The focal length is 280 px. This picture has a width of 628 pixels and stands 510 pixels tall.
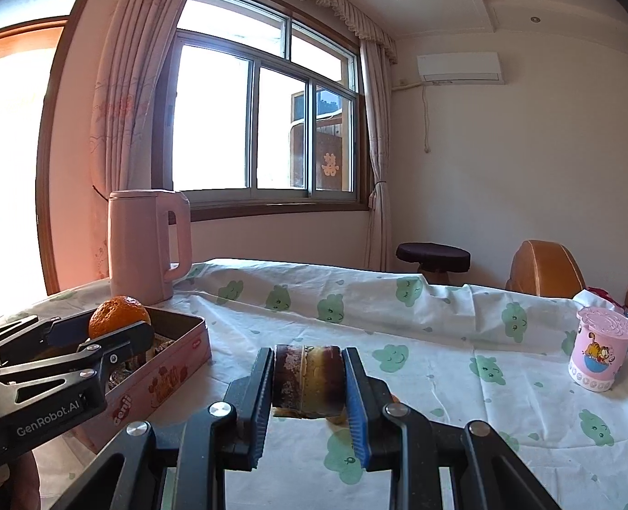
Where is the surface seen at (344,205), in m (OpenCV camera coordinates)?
(0.242, -0.393, 2.207)

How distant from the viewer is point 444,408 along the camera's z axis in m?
0.218

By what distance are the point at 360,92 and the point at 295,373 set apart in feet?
8.771

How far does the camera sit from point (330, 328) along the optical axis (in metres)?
0.397

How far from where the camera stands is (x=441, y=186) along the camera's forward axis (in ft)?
7.585

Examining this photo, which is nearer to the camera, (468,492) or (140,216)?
(468,492)

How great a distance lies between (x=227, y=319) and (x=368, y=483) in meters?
0.321

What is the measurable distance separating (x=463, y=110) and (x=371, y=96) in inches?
33.56

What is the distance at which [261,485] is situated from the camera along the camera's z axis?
0.144 meters

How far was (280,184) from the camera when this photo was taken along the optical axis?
72.55 inches

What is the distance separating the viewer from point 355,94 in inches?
87.42

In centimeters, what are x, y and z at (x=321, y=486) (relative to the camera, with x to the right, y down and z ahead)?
(0.7, 15.9, 14.6)

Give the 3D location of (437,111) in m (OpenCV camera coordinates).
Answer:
(1.151, -1.368, 2.187)

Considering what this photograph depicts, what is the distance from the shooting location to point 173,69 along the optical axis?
103.4cm

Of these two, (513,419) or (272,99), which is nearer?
(513,419)

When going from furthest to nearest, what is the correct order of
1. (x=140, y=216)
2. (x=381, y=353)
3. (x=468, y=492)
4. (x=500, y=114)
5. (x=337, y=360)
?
(x=500, y=114) > (x=140, y=216) > (x=381, y=353) > (x=337, y=360) > (x=468, y=492)

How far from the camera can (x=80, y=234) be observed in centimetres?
84.5

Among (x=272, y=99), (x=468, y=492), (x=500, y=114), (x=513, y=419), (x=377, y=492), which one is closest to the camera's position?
(x=468, y=492)

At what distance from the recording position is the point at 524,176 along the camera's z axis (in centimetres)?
180.4

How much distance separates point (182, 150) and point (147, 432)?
4.846ft

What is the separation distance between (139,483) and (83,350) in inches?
4.04

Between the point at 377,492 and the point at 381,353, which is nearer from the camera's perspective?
the point at 377,492

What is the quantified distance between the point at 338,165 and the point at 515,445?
2.357m
